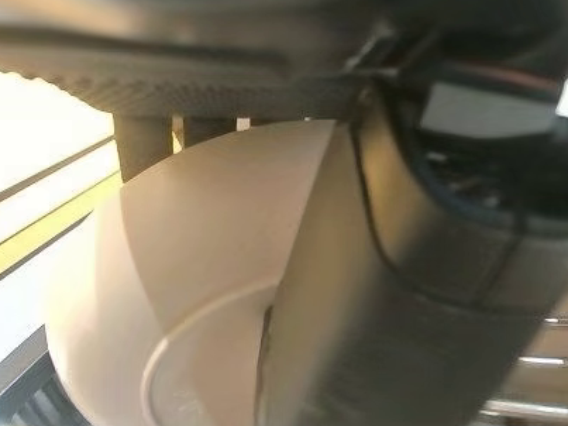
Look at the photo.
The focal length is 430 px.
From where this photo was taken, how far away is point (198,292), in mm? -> approx. 80 mm
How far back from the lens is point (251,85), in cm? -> approx. 6.4 cm
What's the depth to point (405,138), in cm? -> approx. 5.5 cm
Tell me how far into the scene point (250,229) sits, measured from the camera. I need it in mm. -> approx. 80 mm
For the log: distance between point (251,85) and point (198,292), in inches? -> approx. 1.6 in
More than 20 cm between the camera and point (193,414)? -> no
